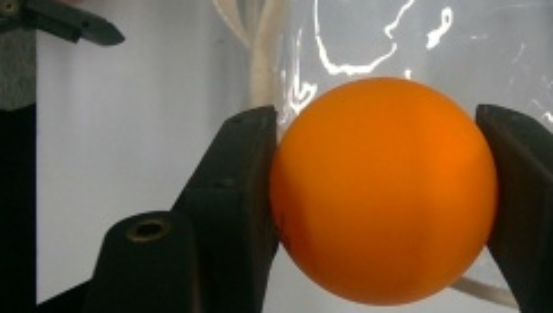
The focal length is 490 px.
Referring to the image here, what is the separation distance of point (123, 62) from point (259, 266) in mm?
311

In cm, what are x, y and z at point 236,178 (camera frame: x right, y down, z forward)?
(-0.6, 0.3, 7.9)

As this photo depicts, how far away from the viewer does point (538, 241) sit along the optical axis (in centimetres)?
7.3

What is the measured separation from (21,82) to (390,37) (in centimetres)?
102.2

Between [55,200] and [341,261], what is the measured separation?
31.8cm

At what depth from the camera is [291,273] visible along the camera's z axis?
326 millimetres

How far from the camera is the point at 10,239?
47.1cm

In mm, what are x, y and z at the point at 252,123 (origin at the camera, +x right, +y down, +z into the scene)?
(-4, -7, 101)

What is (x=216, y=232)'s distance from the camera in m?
0.08

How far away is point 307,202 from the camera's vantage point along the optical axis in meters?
0.09

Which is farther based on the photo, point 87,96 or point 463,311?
point 87,96

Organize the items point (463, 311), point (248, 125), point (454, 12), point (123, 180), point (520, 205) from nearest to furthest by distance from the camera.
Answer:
1. point (520, 205)
2. point (248, 125)
3. point (463, 311)
4. point (454, 12)
5. point (123, 180)

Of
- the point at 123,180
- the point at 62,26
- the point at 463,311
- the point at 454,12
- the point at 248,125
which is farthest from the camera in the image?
the point at 123,180

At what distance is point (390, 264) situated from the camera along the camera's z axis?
0.269 ft

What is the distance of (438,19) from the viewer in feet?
1.09

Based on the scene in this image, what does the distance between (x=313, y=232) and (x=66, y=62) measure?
1.100 feet

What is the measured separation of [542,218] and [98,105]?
338 mm

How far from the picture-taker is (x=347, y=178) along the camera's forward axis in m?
0.08

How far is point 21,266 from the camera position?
466 mm

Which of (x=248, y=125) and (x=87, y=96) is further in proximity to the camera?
(x=87, y=96)

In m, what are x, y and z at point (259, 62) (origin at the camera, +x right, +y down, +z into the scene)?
(-0.004, -0.022, 0.116)

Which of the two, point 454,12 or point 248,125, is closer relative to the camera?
point 248,125

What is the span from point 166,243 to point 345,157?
0.03 metres
